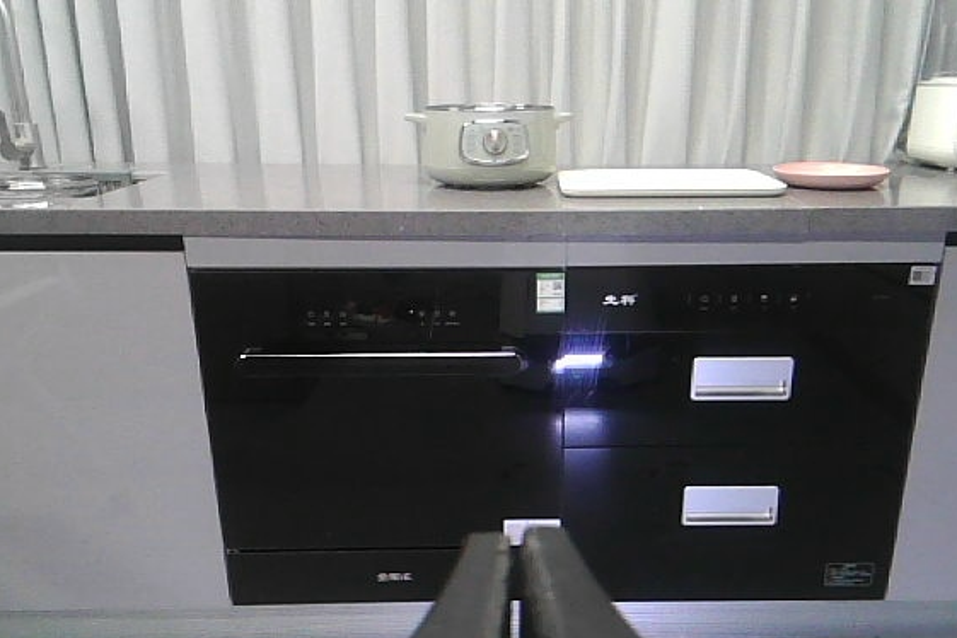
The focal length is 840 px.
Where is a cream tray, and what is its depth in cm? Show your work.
Location: (669, 181)
Endpoints: (558, 184), (785, 184)
Apparent size = 785 - 558 = 227 px
Actual size ≈ 38.8 cm
Distance from the camera = focal length · actual size / apparent size = 840 · 38.8 / 227 = 143.6 cm
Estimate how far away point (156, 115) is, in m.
1.855
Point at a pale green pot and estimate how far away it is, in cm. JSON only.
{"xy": [490, 144], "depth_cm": 140.9}
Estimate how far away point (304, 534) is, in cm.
146.7
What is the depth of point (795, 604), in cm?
149.9
